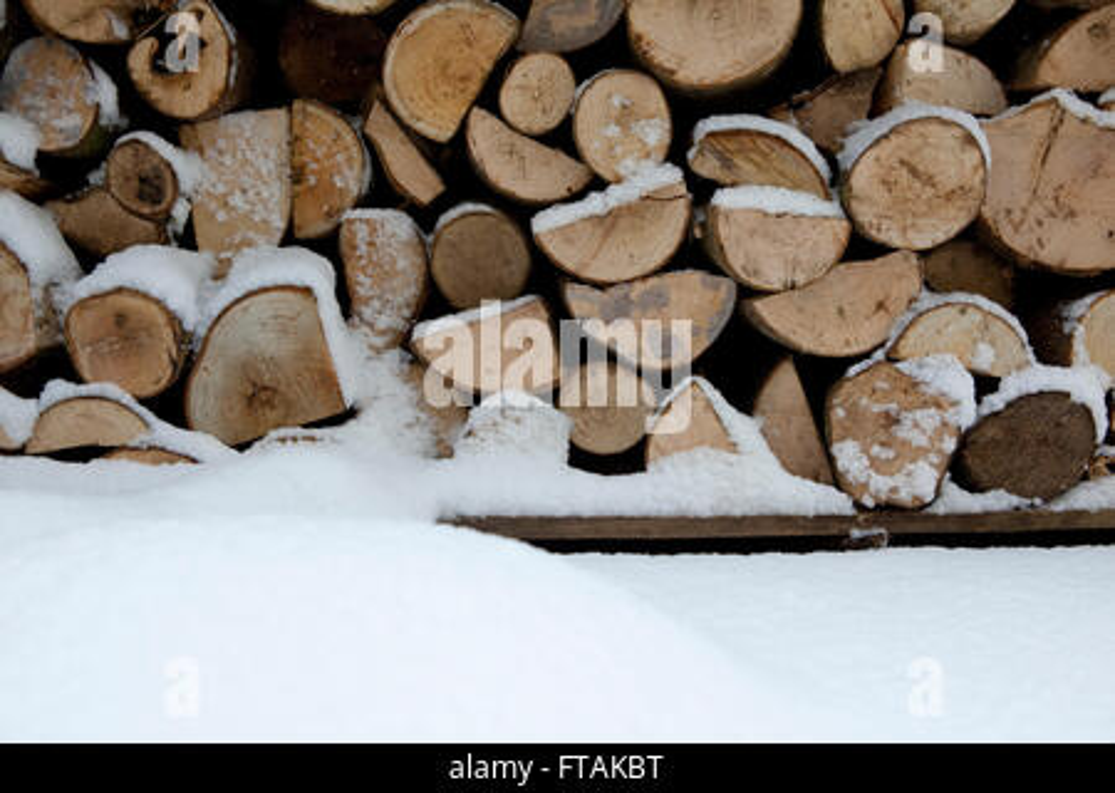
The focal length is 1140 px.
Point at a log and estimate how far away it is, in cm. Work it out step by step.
Pixel: (841, 308)
Edges: (761, 330), (920, 281)
Span in pixels = sqrt((920 - 761)^2 + (330 - 281)^2) = 166 px
Actual span ≈ 19.0 cm
Depth = focal length * actual span / span in pixels = 1140 * 19.0 / 166 = 130.5 cm
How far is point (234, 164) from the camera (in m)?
1.35
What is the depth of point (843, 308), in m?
1.30
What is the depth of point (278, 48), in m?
1.34
